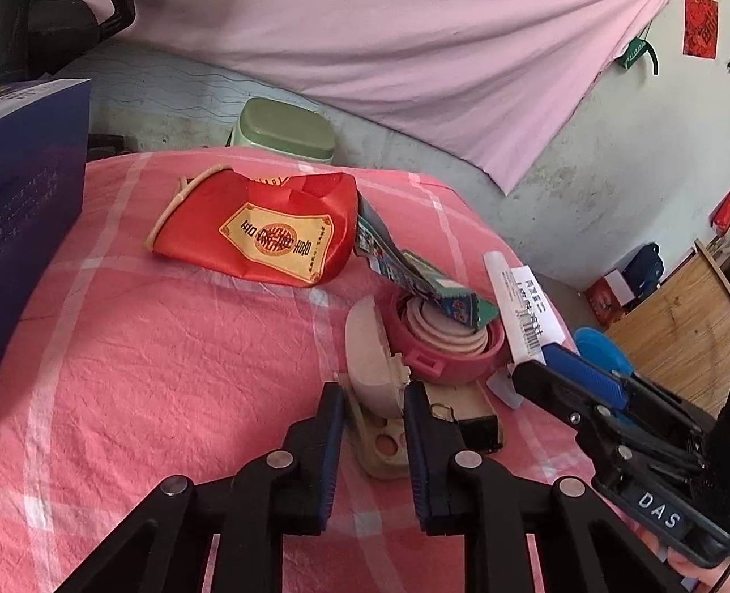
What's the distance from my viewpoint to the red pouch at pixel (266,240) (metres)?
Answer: 0.138 metres.
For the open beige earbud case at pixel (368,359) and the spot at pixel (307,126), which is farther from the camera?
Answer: The spot at pixel (307,126).
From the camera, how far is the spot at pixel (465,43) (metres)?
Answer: 0.727 metres.
